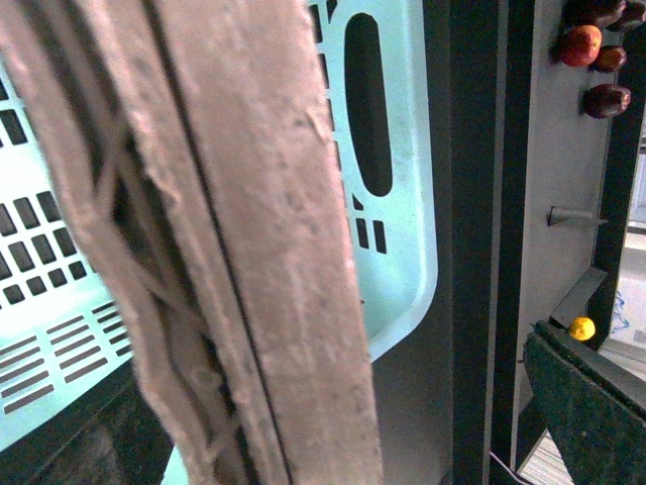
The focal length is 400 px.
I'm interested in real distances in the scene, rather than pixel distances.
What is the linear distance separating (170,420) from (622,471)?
0.259 ft

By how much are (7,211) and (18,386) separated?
113mm

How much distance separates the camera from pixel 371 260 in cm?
29.1

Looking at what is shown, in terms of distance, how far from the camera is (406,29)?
21.8cm

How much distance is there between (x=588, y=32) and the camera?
80.7cm

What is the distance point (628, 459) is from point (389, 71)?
0.213 m

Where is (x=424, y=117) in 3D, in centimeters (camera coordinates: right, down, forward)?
(6.1, -7.8, 24.1)

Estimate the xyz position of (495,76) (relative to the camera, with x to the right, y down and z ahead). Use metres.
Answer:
(0.235, -0.234, 0.546)

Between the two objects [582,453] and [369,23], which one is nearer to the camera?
[582,453]

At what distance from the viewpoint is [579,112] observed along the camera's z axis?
3.341 ft

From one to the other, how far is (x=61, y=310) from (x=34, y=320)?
17 mm

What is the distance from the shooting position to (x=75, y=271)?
11.75 inches

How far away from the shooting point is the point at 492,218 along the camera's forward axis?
611 mm

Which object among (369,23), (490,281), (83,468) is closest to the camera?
(83,468)

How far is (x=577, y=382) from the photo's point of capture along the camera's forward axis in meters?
0.080

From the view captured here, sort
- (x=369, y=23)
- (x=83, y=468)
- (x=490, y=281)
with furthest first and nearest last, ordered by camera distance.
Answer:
(x=490, y=281), (x=369, y=23), (x=83, y=468)

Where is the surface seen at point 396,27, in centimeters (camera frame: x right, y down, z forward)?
(4.0, -12.1, 22.0)

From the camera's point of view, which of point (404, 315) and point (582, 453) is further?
point (404, 315)

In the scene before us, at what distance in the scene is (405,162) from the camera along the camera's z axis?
0.807 feet

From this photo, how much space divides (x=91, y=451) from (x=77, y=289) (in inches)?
10.87

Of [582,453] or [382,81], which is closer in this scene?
[582,453]

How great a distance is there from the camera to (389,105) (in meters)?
0.240

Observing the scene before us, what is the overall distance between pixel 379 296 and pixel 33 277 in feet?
0.800
